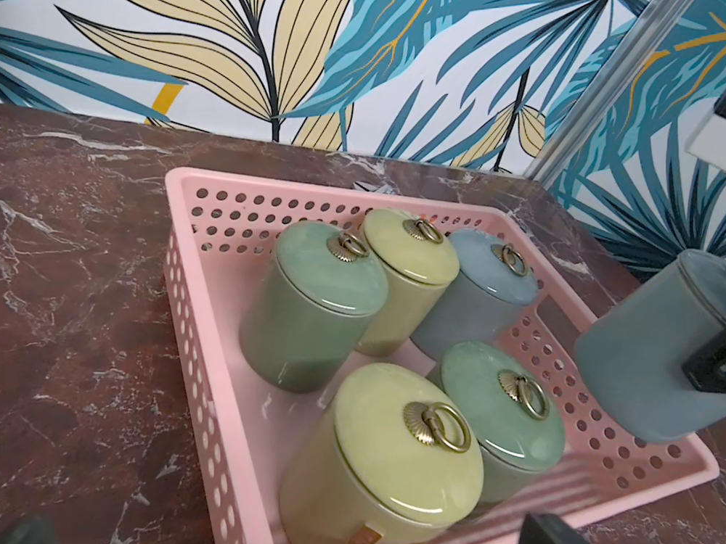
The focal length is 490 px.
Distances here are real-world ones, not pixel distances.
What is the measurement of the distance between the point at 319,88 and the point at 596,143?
522mm

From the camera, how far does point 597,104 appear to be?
0.866m

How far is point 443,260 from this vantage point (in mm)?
373

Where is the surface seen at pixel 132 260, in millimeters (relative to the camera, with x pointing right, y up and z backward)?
(-178, 8, -352)

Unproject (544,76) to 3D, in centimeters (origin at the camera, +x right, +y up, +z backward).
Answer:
(27.1, 28.2, -79.8)

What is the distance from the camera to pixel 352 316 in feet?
0.985

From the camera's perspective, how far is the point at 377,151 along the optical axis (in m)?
0.725

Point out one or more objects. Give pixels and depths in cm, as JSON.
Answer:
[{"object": "blue-grey tea canister", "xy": [639, 354], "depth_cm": 32.5}]

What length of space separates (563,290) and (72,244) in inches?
16.00

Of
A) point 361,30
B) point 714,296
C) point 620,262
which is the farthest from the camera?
point 620,262

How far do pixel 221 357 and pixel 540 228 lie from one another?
0.619m

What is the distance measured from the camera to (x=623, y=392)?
336 millimetres

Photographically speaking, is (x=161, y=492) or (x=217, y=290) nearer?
(x=161, y=492)

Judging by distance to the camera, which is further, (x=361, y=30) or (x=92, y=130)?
(x=361, y=30)

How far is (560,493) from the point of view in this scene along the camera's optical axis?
15.88 inches

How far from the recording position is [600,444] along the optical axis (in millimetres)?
427

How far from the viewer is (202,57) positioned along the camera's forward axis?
1.641ft

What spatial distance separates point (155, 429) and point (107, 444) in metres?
0.028
